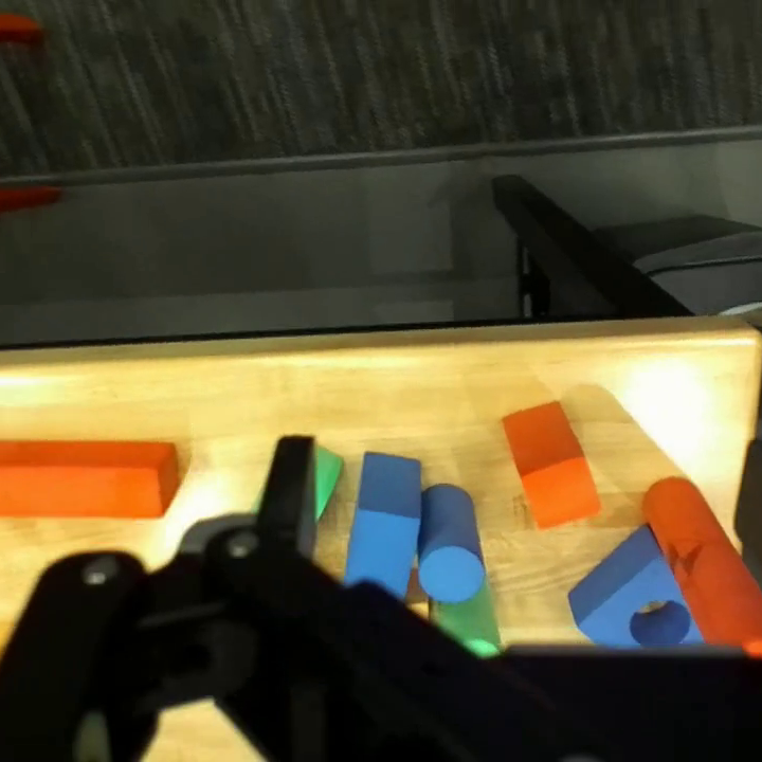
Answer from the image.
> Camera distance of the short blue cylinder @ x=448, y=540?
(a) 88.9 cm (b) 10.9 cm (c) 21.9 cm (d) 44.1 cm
d
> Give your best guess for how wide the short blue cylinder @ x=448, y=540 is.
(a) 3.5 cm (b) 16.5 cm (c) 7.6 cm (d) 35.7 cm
a
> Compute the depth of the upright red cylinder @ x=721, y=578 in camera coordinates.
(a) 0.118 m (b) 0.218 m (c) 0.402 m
c
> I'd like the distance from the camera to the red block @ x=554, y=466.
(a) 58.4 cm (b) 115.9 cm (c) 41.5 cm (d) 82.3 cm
c
